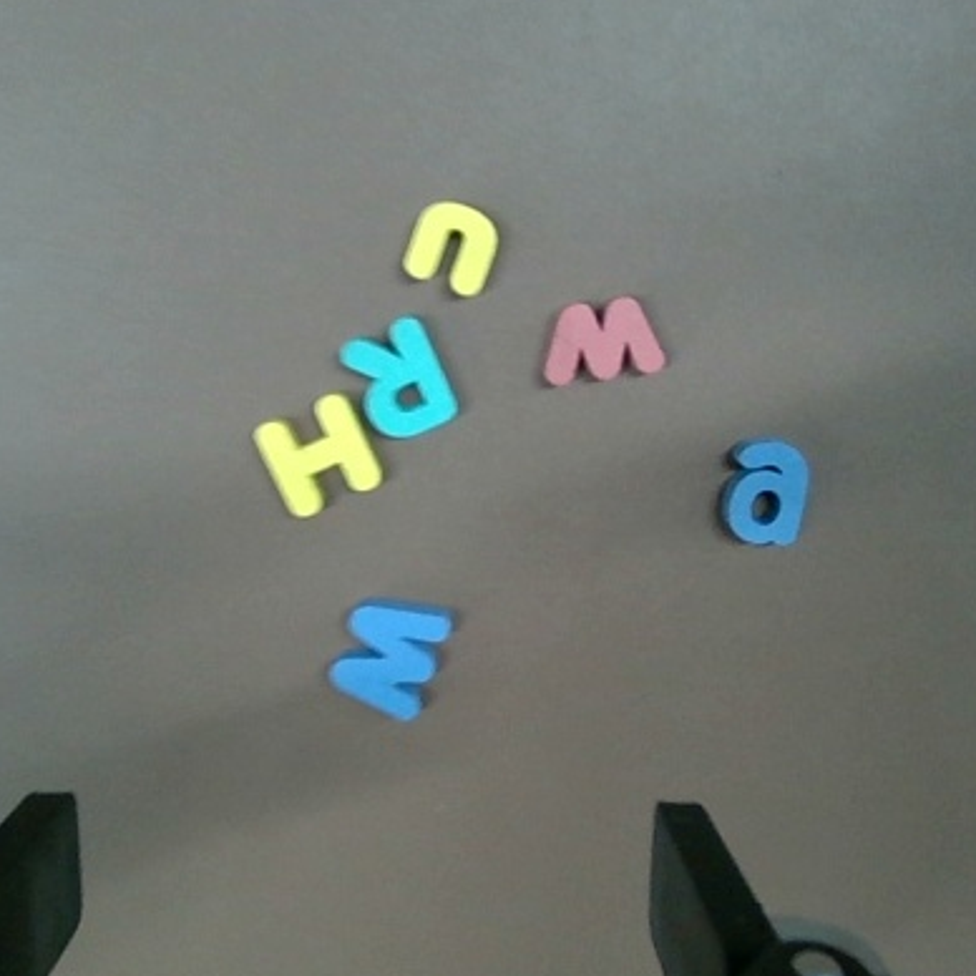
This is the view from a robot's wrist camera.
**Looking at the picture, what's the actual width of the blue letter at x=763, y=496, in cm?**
2.6

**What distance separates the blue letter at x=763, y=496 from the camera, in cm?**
31.3

